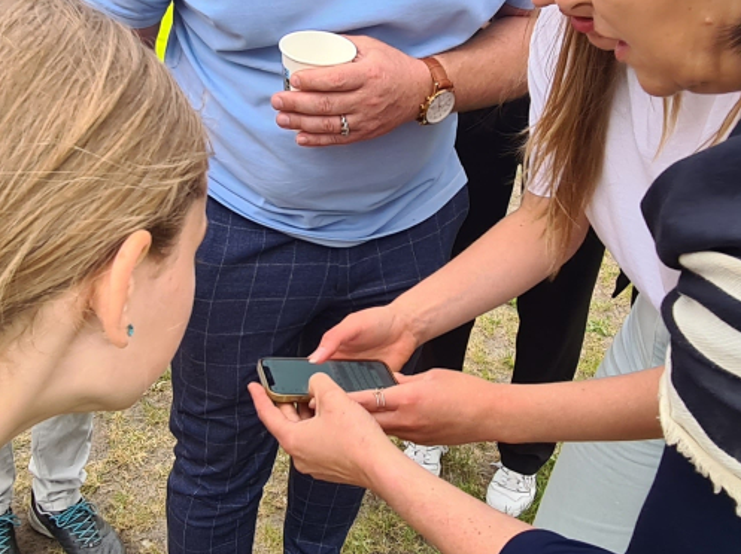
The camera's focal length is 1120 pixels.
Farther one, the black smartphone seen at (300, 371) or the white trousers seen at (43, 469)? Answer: The white trousers is the farther one.
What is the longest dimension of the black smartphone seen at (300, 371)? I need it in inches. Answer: Somewhere around 6.0 in.
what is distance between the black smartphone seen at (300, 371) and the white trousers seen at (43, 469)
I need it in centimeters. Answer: About 80.8 cm, straight-line.
